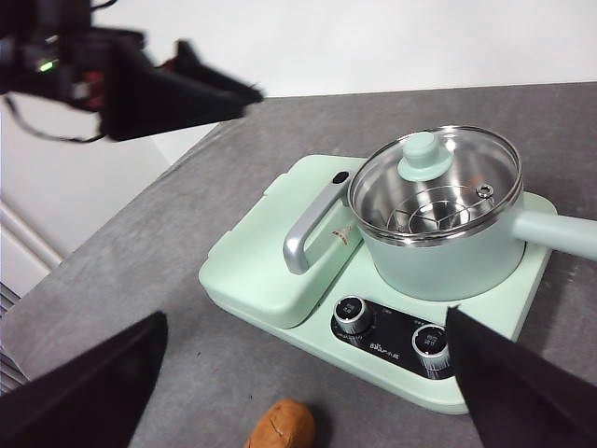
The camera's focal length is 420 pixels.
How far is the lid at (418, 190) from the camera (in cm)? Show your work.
Actual span ~ 15.2 cm
Edge pixels: (353, 211), (519, 159)
Apparent span = sqrt((519 - 353)**2 + (211 - 159)**2) = 174 px
Depth = focal length * actual span / apparent span = 420 * 15.2 / 174 = 36.7 cm
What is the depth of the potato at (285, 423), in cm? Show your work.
Actual span ~ 5.2 cm
Edge pixels: (257, 423), (313, 423)
Apparent span = 313 - 257 = 56 px
Depth = focal length * actual span / apparent span = 420 * 5.2 / 56 = 39.0 cm
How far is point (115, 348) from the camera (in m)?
0.10
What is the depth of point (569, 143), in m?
0.56
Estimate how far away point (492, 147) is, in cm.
39.8
